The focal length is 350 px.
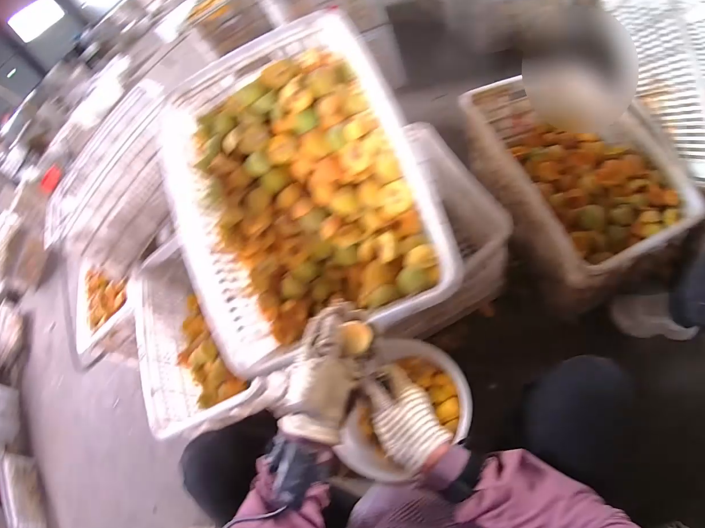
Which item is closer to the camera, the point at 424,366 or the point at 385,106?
the point at 385,106

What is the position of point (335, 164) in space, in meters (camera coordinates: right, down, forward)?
(-0.030, -0.163, 0.561)

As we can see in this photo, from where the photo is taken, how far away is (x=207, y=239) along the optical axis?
55.0 cm

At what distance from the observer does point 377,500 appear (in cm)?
44.1

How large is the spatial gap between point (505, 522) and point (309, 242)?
51.8 cm

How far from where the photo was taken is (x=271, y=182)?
1.957ft

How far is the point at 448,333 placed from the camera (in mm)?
770

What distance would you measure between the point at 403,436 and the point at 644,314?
0.666 meters

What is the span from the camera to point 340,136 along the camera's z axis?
529mm

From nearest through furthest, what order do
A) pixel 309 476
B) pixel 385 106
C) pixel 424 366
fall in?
pixel 309 476, pixel 385 106, pixel 424 366

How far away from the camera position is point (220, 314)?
0.508 metres

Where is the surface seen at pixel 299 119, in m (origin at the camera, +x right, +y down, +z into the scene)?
(-0.093, -0.244, 0.554)

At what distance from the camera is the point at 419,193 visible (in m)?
0.483

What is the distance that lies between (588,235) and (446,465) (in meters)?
0.528

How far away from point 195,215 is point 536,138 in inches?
33.03

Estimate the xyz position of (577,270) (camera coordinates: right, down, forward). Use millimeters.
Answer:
(383, 3, 515)

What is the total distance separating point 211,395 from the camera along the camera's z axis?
84.0 cm

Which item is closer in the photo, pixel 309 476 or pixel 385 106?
pixel 309 476

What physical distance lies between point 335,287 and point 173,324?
0.562 m

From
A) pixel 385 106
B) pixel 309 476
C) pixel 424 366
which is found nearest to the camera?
pixel 309 476

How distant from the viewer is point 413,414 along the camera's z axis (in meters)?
0.342

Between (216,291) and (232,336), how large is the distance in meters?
0.074
